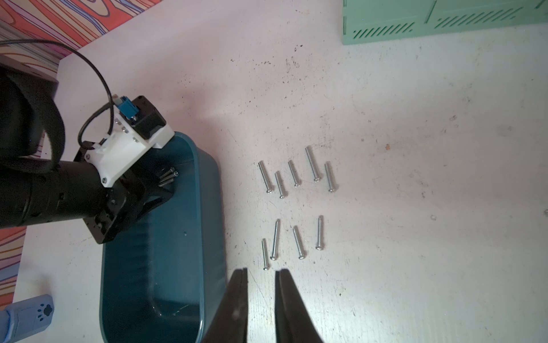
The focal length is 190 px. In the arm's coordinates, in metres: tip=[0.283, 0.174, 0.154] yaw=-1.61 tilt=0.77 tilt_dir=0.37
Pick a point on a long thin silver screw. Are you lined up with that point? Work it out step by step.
Long thin silver screw: at (309, 149)
Where the gripper would land if it went straight down: (312, 246)
Error right in the picture ≈ 0.002 m
Error up in the picture ≈ 0.111 m
Picture right, in the arm's axes = (cos(yaw), sin(yaw)) = (cos(-1.61), sin(-1.61)) = (-0.039, -0.999)
Picture up, in the arm's axes = (-sin(yaw), cos(yaw)) = (0.999, -0.039)
Move = error right * picture right + error up * picture up = 0.002 * (-0.039, -0.999) + 0.111 * (0.999, -0.039) = (0.111, -0.006) m
Target = tip + move = (0.283, 0.174) + (0.111, -0.006) = (0.394, 0.168) m
Length of the move = sqrt(0.111^2 + (-0.006)^2) = 0.111 m
Lined up (within 0.02 m)? 0.111 >= 0.02, so no
